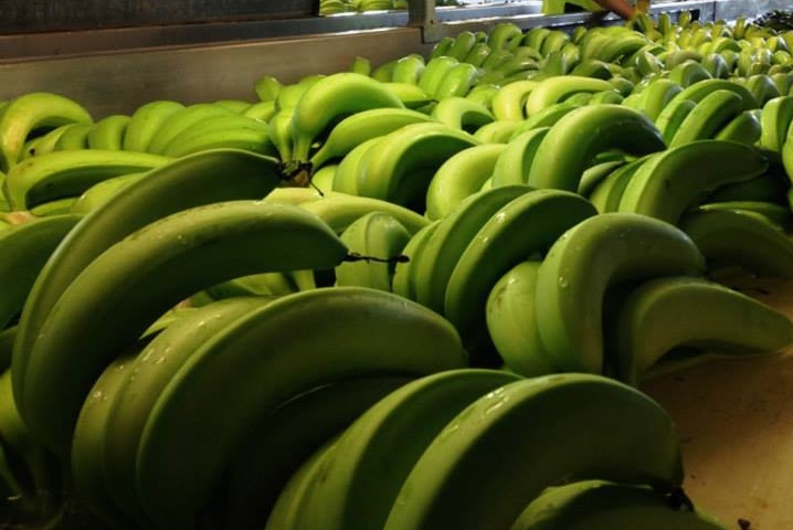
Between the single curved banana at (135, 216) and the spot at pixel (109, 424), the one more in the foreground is the spot at pixel (109, 424).
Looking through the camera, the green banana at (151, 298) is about 58.0 cm away.
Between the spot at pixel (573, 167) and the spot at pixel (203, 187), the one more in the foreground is the spot at pixel (203, 187).
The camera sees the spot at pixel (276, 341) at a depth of 53.8 cm.
